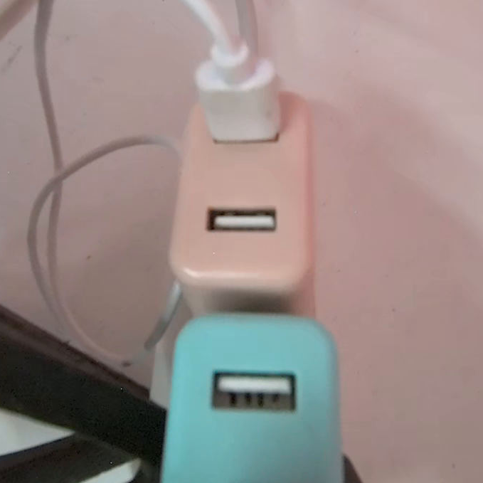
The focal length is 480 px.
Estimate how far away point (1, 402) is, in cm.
8.7
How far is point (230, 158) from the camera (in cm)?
9.5
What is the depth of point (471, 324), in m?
0.14
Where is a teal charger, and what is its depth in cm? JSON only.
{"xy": [254, 422], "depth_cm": 7.2}
